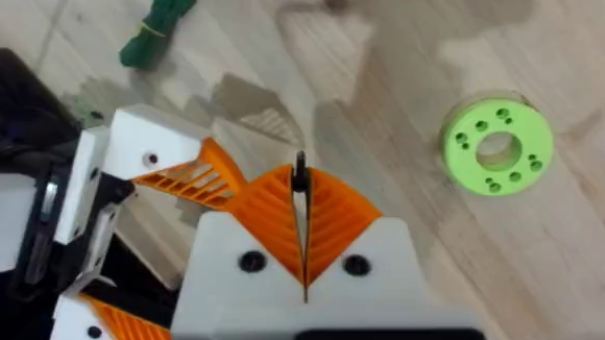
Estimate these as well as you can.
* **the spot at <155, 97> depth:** 15 inches
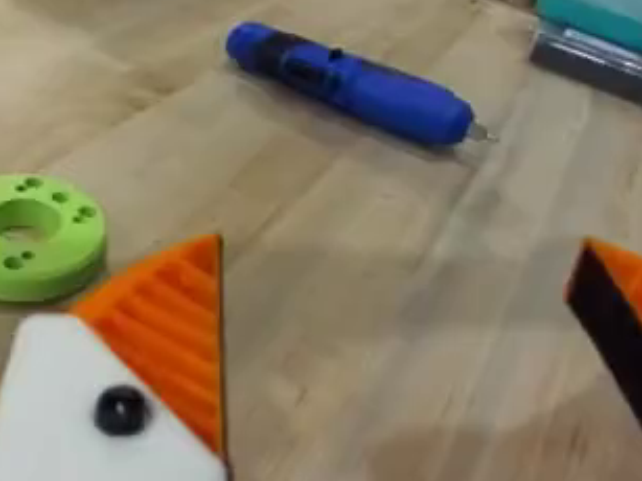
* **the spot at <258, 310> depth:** 16 inches
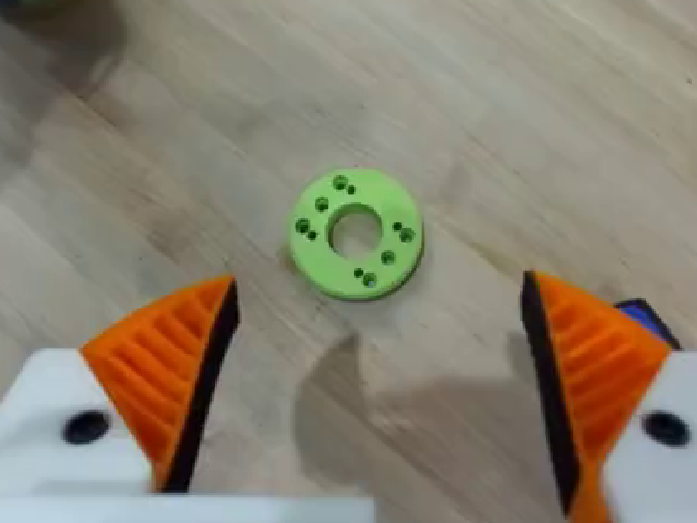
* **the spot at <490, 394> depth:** 15 inches
